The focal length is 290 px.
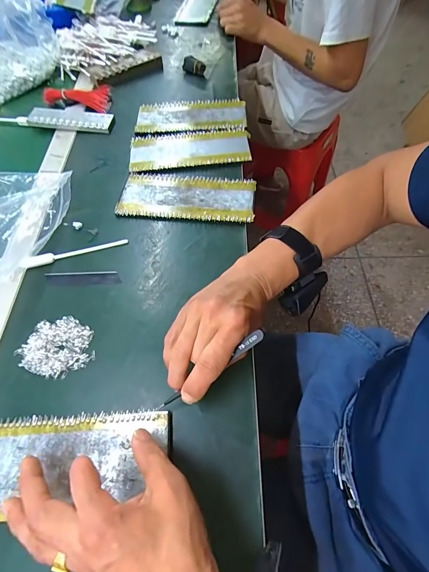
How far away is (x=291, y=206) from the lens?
1.287 m

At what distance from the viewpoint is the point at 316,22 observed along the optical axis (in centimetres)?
63.8

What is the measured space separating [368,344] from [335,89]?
2.167 feet

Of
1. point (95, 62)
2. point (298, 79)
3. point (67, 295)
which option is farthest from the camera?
point (298, 79)

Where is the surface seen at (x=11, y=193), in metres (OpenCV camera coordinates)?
(-0.313, -0.143, 0.452)

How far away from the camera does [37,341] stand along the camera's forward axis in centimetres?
34.0

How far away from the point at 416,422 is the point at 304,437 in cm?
17.5

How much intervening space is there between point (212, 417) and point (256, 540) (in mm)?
103

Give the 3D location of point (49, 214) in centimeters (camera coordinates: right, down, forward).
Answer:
(-24.4, -10.6, 43.5)

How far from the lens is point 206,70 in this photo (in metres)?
0.586

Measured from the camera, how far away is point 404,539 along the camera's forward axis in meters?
0.260

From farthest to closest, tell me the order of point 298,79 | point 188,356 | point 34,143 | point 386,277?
point 386,277 → point 298,79 → point 34,143 → point 188,356

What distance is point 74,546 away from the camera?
0.200 meters

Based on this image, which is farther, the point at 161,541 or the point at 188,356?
the point at 188,356

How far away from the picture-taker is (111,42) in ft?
1.986

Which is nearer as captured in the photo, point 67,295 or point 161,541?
point 161,541

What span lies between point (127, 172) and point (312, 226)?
0.305 meters

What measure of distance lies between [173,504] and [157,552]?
26 mm

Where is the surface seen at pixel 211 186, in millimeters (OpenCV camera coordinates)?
(-4, -153, 449)

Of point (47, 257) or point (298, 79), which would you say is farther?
point (298, 79)

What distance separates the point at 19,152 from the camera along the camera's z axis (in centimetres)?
52.4

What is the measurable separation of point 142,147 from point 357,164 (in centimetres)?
150.1

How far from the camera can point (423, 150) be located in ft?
0.993
